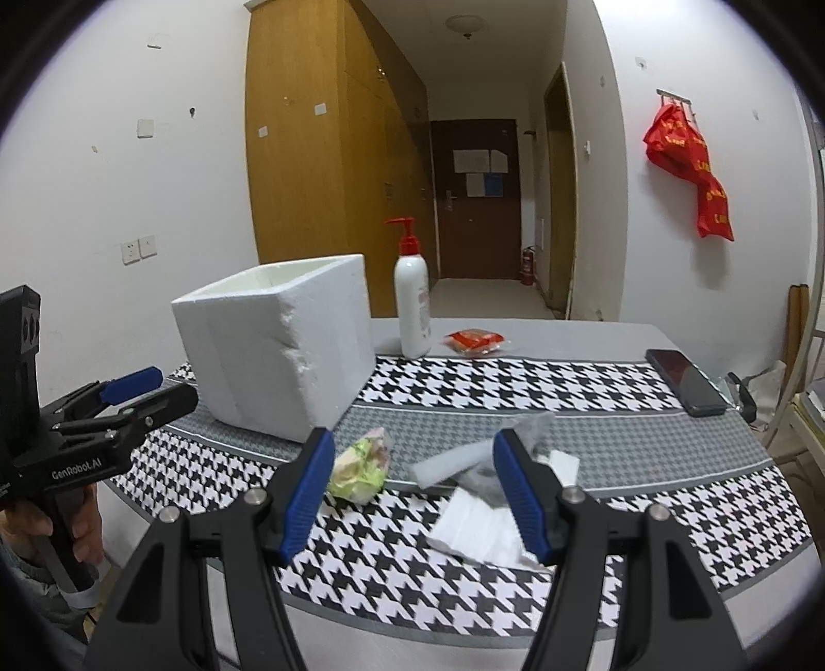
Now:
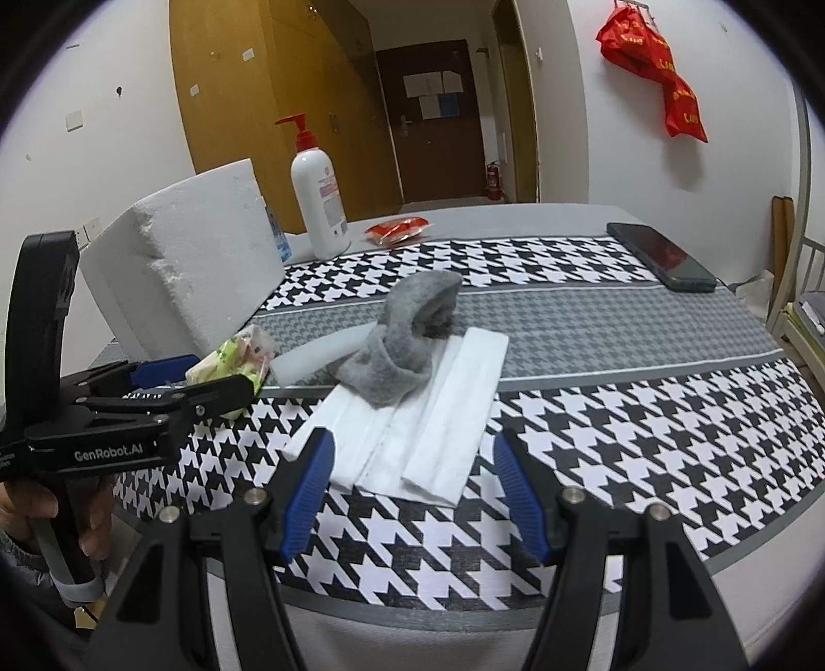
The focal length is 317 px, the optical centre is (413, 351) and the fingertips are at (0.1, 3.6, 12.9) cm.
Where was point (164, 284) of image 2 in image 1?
[294, 372]
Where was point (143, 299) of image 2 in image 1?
[260, 375]
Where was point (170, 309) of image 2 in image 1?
[293, 394]
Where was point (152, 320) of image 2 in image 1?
[264, 395]
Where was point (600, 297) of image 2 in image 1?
[639, 424]
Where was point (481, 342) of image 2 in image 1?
[561, 463]
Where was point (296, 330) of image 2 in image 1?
[403, 430]
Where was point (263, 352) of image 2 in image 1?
[388, 451]
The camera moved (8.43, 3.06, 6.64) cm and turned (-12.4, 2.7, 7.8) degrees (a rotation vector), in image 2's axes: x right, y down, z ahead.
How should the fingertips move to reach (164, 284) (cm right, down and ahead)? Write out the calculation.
Match in image 1: (294, 372)
Lens distortion: too large to triangulate
Depth ≈ 19.3 cm
Right of the camera ≈ -20.2 cm
Down from the camera ≈ -5.4 cm
From the fingertips = (right, down, depth) − fingertips = (-20.2, -5.4, 19.3) − (0.1, 3.6, 12.9) = (-20.3, -9.0, 6.4) cm
Between the fingers? no
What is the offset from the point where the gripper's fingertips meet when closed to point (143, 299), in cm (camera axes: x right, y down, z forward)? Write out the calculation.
Match in image 1: (260, 375)
Lens distortion: too large to triangulate
Depth ≈ 20.3 cm
Right of the camera ≈ -24.1 cm
Down from the camera ≈ -4.7 cm
From the fingertips = (right, down, depth) − fingertips = (-24.1, -4.7, 20.3) − (0.1, 3.6, 12.9) = (-24.2, -8.3, 7.4) cm
Between the fingers? no
